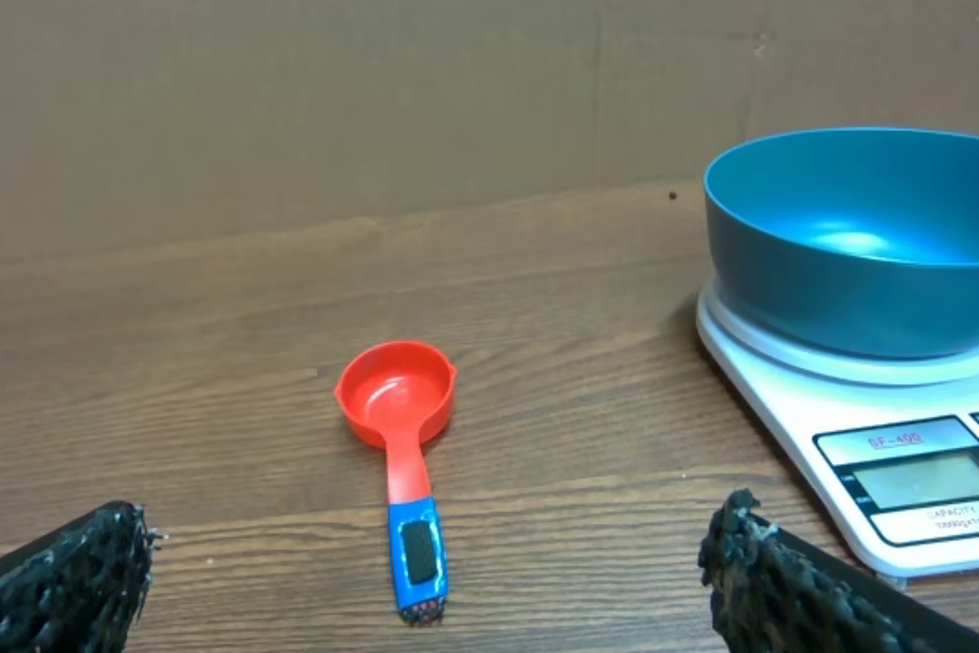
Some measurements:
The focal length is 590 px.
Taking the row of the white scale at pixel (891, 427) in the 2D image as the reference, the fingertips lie below it.
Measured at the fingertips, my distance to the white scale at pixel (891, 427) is 26.9 cm.
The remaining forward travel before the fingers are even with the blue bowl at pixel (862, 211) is 28.3 cm.
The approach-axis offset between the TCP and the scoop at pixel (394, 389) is 21.9 cm.
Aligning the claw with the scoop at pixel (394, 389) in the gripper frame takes 2.4 cm to the left and 10.9 cm down.
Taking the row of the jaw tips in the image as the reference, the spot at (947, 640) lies below it.
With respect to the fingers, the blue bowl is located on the right.
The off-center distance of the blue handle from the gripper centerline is 0.8 cm to the left.
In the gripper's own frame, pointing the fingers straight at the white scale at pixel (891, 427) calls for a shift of 20.7 cm to the right and 8.5 cm down.
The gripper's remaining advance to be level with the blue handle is 12.4 cm.
